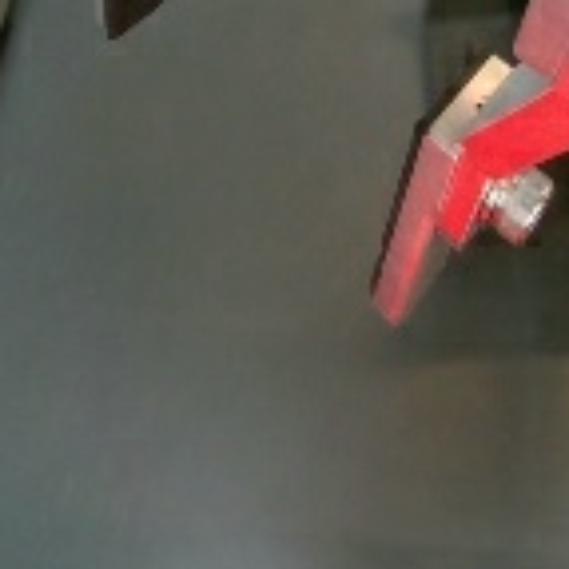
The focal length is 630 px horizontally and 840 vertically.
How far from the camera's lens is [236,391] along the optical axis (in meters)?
0.227

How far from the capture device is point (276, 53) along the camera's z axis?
280 millimetres

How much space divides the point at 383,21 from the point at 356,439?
14.3cm

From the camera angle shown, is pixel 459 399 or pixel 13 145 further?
pixel 13 145

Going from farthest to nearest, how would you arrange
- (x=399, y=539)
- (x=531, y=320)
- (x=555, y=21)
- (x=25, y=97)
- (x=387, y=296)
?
(x=25, y=97), (x=531, y=320), (x=399, y=539), (x=387, y=296), (x=555, y=21)

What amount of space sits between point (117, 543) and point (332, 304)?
10.0 cm

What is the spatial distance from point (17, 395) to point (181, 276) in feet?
0.238

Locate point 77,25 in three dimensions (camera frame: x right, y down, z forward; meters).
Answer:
(-0.104, -0.098, 0.300)

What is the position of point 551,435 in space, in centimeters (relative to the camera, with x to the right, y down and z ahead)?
(8.5, 3.6, 21.3)

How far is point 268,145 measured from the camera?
0.263 metres

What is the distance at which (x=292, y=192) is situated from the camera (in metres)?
0.254

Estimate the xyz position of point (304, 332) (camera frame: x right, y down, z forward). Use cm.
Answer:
(0.7, 1.3, 23.2)

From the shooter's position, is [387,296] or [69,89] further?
[69,89]

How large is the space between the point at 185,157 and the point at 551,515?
0.551ft

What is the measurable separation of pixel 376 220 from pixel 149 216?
92 mm

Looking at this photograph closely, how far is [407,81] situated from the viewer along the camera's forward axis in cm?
26.7

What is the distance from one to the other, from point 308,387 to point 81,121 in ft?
0.466

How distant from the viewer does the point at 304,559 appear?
0.674 feet

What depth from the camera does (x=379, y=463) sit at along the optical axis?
21.4cm

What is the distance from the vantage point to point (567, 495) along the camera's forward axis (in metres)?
0.206

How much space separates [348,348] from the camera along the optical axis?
22.9 centimetres

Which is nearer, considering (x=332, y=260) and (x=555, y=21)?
(x=555, y=21)

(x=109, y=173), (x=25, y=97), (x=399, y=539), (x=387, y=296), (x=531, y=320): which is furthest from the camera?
(x=25, y=97)
